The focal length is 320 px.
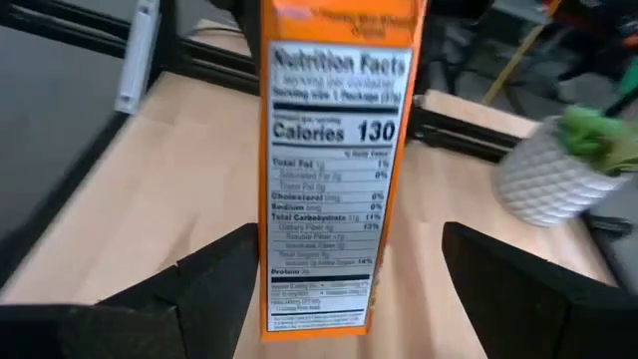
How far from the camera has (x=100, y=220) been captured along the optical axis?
1.064 ft

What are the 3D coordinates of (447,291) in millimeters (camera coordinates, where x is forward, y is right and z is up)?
(391, 147, -134)

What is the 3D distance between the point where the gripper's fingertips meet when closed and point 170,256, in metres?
0.277

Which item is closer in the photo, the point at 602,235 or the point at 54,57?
the point at 54,57

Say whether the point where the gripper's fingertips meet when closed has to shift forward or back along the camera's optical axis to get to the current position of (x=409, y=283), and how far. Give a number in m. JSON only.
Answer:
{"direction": "forward", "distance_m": 0.274}

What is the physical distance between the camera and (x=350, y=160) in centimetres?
9.0

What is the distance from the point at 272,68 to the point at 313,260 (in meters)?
0.059

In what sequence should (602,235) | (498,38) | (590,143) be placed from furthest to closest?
(498,38), (602,235), (590,143)

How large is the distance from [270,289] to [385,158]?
0.186 ft

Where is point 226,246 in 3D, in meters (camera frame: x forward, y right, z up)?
(0.083, -0.025, -0.017)

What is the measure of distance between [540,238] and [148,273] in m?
0.537

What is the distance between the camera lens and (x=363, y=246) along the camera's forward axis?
0.340ft

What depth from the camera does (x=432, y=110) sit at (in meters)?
0.631

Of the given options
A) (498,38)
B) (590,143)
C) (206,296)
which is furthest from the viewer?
(498,38)

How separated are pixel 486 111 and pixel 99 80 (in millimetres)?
705

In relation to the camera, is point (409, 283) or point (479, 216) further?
point (479, 216)

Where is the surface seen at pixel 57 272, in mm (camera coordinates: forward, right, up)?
(286, -240, -82)

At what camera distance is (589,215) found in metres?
0.546

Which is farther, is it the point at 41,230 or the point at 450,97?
the point at 450,97

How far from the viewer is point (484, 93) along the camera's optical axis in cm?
235.7

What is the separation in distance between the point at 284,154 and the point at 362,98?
0.083 ft

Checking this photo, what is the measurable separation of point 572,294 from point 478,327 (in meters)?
0.032

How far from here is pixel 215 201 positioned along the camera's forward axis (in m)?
0.376

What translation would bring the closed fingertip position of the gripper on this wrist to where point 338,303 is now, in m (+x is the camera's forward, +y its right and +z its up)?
(0.003, -0.006, -0.024)

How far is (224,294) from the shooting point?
0.254 ft

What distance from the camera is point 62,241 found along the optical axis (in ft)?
0.994

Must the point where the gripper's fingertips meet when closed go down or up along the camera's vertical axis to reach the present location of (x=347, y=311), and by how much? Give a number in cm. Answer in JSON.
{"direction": "down", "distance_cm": 2.8}
